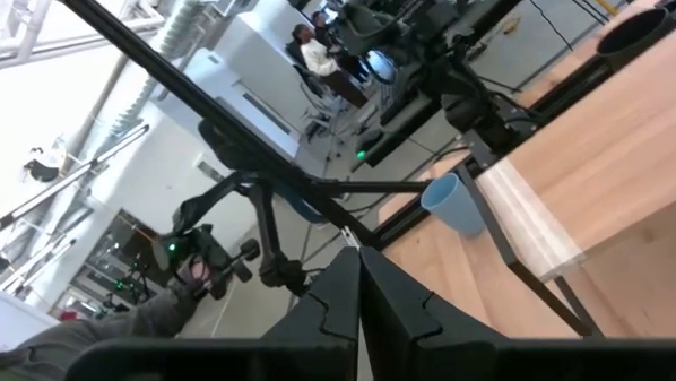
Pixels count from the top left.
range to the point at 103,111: 448.1 cm
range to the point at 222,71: 501.5 cm
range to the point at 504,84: 284.7 cm
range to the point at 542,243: 34.3 cm
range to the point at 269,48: 496.8 cm
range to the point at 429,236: 76.2 cm
